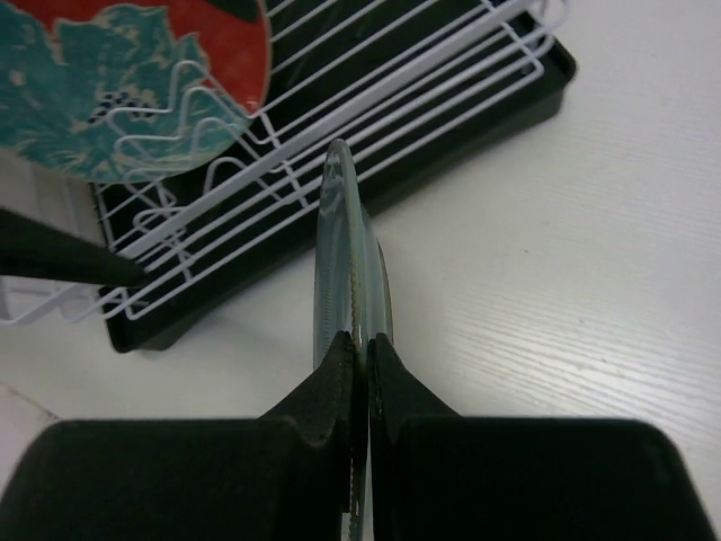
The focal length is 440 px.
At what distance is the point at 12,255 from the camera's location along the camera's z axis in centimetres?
12.5

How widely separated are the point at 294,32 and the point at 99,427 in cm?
41.0

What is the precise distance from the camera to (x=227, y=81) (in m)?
0.335

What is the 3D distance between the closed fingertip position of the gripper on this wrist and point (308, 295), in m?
0.224

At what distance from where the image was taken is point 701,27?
1.068 feet

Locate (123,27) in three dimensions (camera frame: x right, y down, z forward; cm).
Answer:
(-16.5, -16.7, 29.7)

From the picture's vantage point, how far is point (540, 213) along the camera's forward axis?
329 millimetres

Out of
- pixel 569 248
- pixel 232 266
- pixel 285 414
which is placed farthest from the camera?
pixel 232 266

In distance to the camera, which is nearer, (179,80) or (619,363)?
(619,363)

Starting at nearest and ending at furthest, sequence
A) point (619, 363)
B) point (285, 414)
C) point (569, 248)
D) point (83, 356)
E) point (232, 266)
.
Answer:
point (285, 414) < point (619, 363) < point (569, 248) < point (232, 266) < point (83, 356)

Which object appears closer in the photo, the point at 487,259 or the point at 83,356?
the point at 487,259

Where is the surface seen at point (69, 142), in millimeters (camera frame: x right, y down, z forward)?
(-219, -96, 323)

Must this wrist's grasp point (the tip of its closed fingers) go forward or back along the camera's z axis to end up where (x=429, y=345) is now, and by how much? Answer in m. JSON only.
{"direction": "forward", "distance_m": 0.181}

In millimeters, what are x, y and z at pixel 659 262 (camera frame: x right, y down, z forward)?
(199, -8, 298)

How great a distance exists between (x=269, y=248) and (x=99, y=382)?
0.221m

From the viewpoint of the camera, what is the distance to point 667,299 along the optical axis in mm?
291

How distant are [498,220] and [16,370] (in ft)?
1.591

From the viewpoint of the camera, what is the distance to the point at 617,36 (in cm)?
34.3

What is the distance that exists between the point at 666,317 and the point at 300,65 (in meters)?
0.332

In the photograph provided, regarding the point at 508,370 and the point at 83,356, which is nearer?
the point at 508,370

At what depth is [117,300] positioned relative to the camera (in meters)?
0.359

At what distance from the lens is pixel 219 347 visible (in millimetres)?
380

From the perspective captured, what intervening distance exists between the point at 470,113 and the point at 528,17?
0.294 feet

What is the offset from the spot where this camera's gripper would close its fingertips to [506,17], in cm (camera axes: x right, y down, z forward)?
(7.3, -15.3, 7.4)

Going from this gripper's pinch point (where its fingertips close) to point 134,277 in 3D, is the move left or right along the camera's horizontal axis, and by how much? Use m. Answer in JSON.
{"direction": "left", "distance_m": 0.078}

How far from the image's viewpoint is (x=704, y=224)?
0.966 ft
